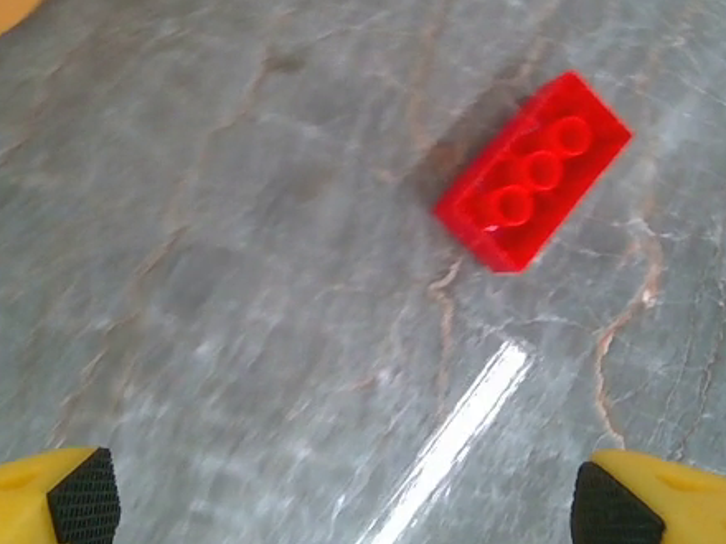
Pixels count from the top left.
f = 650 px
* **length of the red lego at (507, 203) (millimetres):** 65
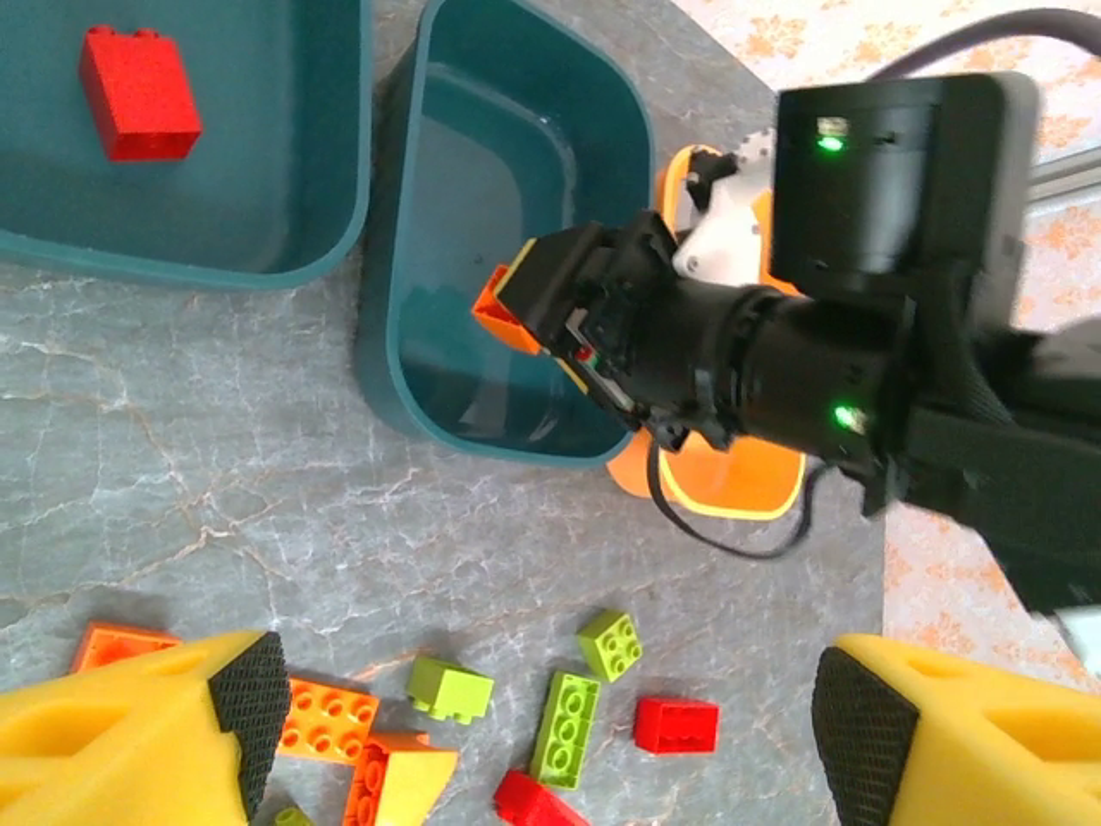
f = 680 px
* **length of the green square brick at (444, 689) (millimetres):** 43
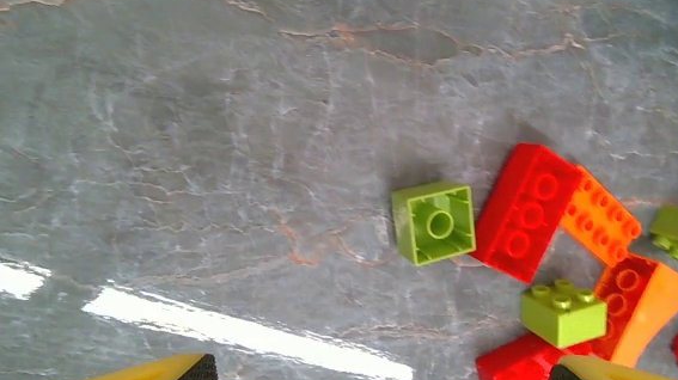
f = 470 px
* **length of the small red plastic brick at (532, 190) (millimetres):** 64
